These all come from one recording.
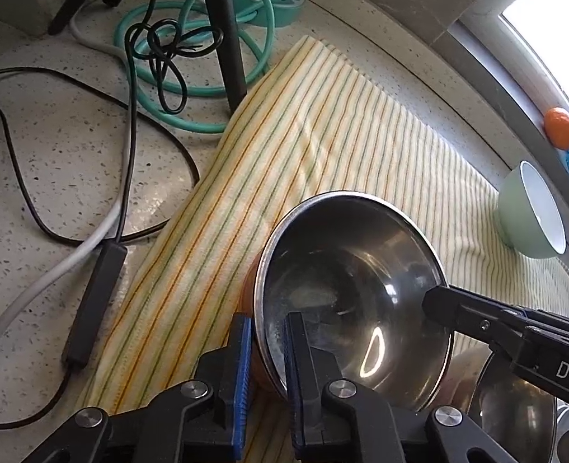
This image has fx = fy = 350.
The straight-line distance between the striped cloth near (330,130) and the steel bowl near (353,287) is 12.4 cm.
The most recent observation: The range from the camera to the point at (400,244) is 17.6 cm.
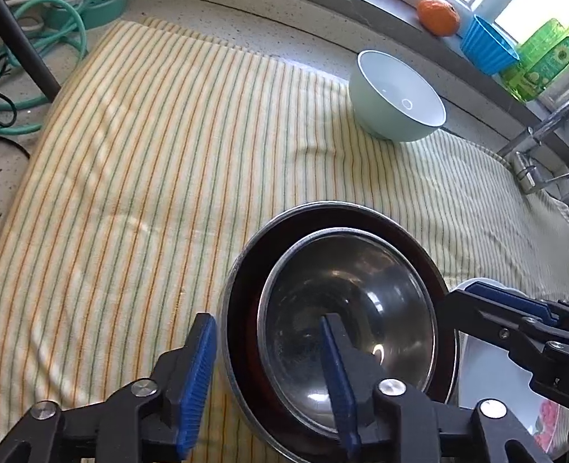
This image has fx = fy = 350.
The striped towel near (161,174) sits 23.0 cm from the camera.
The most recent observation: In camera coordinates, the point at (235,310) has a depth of 14.4 cm.
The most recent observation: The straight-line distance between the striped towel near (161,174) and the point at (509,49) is 64.1 cm.
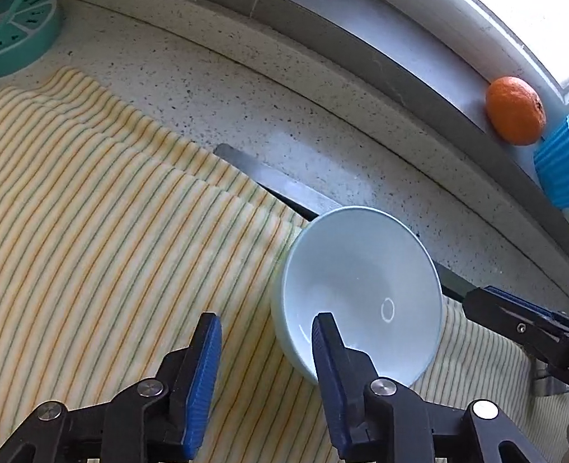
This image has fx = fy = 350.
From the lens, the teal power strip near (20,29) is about 20.3 cm away.
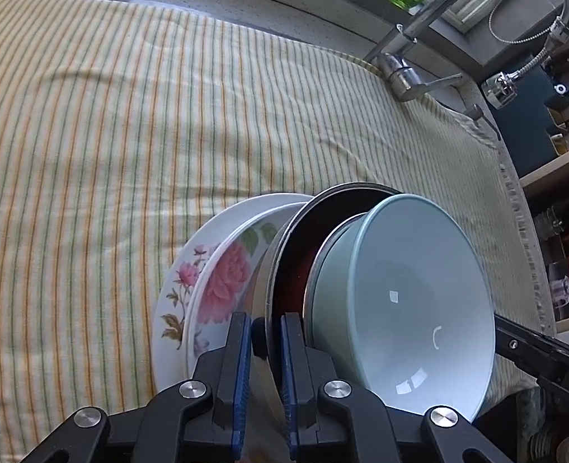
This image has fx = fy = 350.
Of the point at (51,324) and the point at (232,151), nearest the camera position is the point at (51,324).
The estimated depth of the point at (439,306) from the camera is 15.5 cm.
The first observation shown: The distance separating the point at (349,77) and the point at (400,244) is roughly 18.8 cm.
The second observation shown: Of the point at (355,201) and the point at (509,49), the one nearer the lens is the point at (355,201).
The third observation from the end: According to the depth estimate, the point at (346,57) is 46.3 cm from the camera.
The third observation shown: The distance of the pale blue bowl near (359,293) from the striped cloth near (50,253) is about 19.2 cm.
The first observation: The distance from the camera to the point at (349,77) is 29.2 cm.
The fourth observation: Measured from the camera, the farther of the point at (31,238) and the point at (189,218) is the point at (189,218).
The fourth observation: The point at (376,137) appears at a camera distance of 35.1 cm.
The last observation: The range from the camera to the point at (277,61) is 32.8 cm.
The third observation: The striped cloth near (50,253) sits 17.2 cm from the camera.
